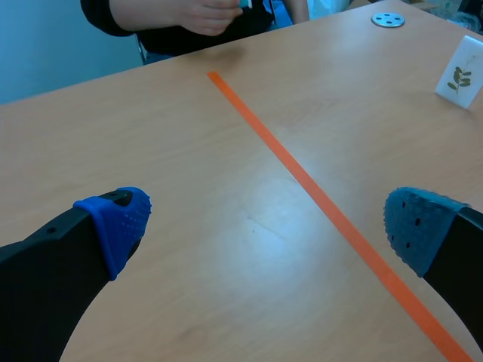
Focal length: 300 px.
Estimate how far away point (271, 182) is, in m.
0.41
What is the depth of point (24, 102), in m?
0.53
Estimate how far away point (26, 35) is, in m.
0.79
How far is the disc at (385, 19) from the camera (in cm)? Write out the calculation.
True size ≈ 7.7 cm
Edges: (371, 19), (404, 19)
Size in the image = 404 − 371 = 33 px
Distance from the camera = focal length × true size / size in the image = 300 × 7.7 / 33 = 70.0 cm
